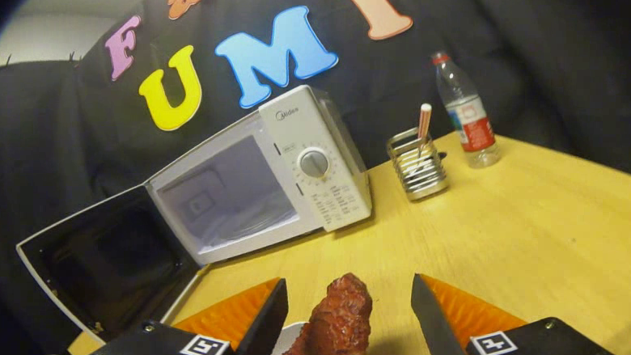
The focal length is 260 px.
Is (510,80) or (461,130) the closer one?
(461,130)

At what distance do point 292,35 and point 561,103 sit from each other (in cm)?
82.6

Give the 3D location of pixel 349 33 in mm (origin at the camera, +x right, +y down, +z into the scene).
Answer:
(92, -517, 710)

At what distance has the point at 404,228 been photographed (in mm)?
330

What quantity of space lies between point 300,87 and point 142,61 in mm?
996

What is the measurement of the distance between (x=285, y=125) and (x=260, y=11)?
2.356 feet

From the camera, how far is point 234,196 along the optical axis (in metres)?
0.437

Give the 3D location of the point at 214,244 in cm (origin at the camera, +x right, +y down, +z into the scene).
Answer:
(-19.7, 14.6, 47.2)

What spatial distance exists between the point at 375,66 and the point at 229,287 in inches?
29.36

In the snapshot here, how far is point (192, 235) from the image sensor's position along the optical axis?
1.562ft

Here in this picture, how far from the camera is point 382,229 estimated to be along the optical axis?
1.163ft

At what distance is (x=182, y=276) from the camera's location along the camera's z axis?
44.9cm

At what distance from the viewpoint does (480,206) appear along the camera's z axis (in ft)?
0.934

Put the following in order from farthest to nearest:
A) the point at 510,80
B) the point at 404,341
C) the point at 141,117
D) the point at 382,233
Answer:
the point at 141,117 → the point at 510,80 → the point at 382,233 → the point at 404,341

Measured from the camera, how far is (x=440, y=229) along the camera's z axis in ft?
0.940

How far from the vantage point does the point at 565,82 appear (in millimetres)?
375

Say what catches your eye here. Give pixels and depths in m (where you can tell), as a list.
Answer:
- plastic water bottle (469, 114)
- wooden table (554, 247): 0.156 m
- white microwave (311, 150): 0.357 m
- wire holder (418, 171)
